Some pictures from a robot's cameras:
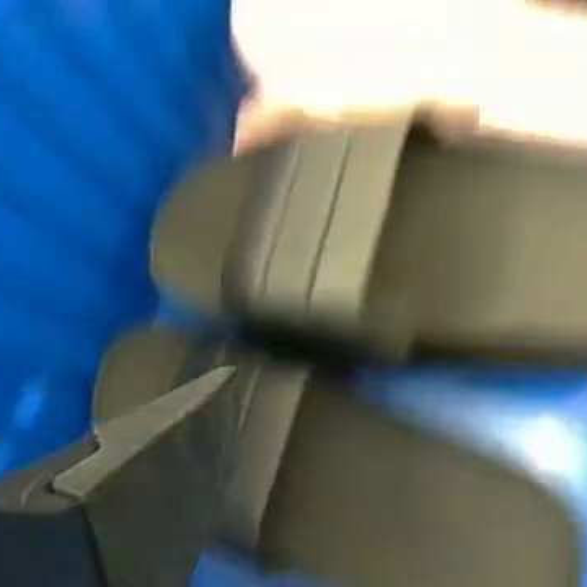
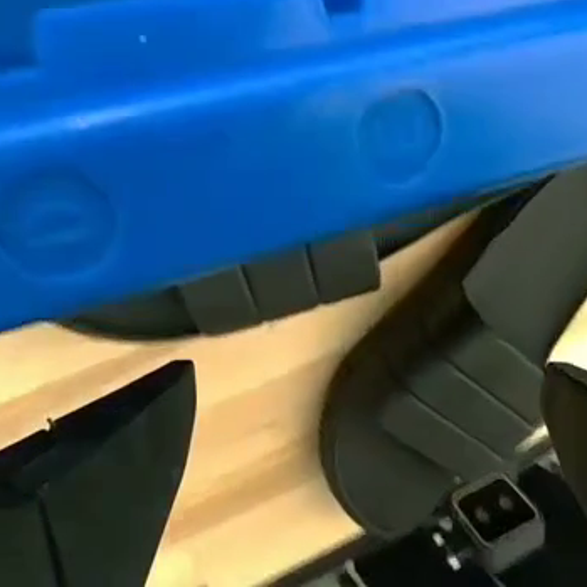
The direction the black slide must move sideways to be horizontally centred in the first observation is left.
